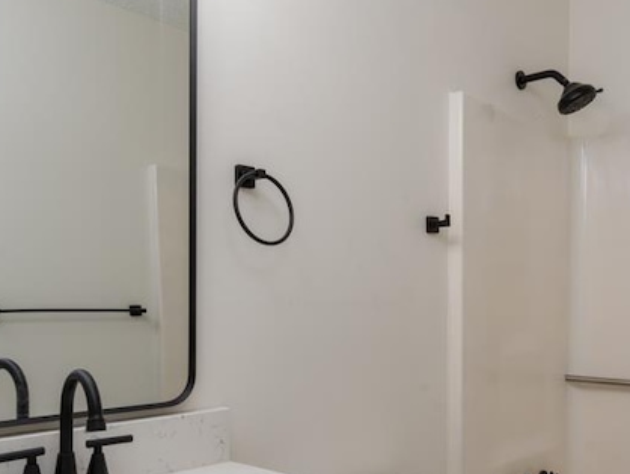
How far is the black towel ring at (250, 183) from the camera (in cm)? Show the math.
Endpoints: (263, 168), (263, 247)
Physical size: about 15.9 cm
Size in pixels = 247 - 168 = 79 px
Focal length: about 730 px
Depth = focal length * physical size / size in pixels = 730 * 15.9 / 79 = 146.9 cm
